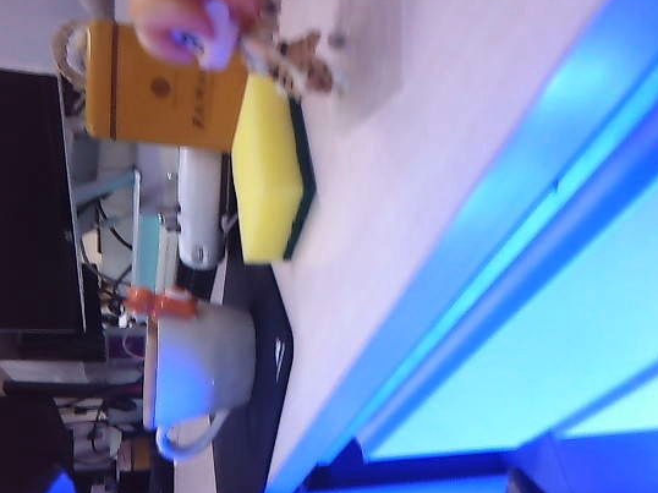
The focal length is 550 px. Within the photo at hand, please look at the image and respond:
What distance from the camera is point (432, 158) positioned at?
18.8 centimetres

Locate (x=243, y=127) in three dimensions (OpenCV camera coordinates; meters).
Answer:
(-0.055, -0.077, 0.364)

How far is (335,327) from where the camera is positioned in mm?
272

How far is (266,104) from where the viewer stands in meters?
0.345

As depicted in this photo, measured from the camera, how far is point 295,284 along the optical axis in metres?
0.348

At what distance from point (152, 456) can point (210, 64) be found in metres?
1.536

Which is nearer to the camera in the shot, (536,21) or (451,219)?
(536,21)

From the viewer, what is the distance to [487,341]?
0.253m

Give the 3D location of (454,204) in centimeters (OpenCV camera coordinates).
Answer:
(3.9, -1.3, 17.4)

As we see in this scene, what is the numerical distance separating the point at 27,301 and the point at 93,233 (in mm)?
149

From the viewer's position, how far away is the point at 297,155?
0.338 meters

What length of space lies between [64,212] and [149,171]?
13.9 cm

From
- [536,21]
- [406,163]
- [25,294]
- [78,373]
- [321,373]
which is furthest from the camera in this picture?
[78,373]

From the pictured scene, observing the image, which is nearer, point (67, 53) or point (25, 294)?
point (67, 53)

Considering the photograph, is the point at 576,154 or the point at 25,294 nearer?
the point at 576,154

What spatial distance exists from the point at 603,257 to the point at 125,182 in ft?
2.555

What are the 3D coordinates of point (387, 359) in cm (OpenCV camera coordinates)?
(2.6, 5.1, 25.0)

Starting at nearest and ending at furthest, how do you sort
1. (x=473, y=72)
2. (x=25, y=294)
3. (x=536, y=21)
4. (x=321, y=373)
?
1. (x=536, y=21)
2. (x=473, y=72)
3. (x=321, y=373)
4. (x=25, y=294)

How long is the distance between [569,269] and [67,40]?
0.559m

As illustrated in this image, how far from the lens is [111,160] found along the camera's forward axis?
0.863 m

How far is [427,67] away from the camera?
0.195 metres

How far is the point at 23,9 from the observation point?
2.439ft

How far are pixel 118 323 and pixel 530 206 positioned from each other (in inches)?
50.68
